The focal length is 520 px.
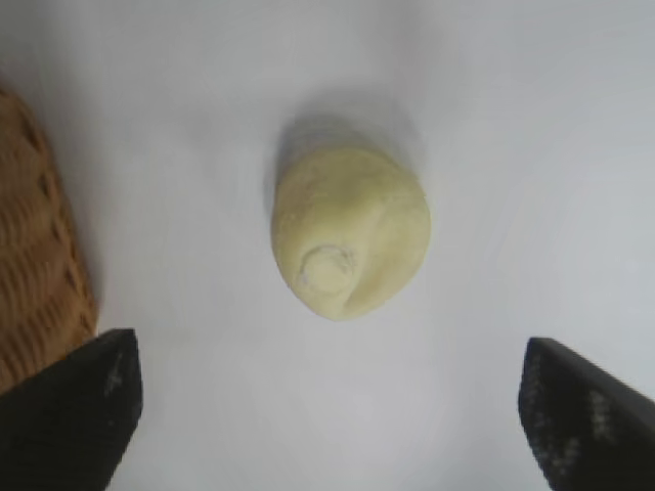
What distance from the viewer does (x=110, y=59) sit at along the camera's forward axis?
0.689 feet

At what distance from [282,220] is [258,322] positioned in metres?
0.075

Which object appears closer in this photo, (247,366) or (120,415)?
(120,415)

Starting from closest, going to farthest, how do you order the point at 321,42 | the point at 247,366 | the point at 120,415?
the point at 120,415
the point at 321,42
the point at 247,366

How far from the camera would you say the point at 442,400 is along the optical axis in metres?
0.236

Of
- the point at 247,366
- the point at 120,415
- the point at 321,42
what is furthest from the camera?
the point at 247,366

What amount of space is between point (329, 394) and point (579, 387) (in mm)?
163

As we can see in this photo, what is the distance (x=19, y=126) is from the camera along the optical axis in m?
0.203

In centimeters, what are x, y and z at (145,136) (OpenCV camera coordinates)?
(-7.6, -4.0, 21.7)

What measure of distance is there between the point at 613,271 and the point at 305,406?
147mm

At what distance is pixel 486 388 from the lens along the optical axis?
0.754 feet

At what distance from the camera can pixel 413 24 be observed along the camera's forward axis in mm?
184

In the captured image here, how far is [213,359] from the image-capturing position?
0.251 meters

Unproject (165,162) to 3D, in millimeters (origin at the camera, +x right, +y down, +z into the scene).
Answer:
(-69, -30, 220)

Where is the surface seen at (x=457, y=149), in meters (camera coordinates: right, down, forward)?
(0.047, -0.031, 0.196)

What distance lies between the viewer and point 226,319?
24.2cm

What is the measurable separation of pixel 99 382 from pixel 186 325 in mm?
148

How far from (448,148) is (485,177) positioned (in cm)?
1.8

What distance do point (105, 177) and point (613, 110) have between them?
0.200 metres

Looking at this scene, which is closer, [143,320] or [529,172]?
[529,172]

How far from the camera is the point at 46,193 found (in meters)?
0.210

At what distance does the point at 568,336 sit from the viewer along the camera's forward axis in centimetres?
21.5
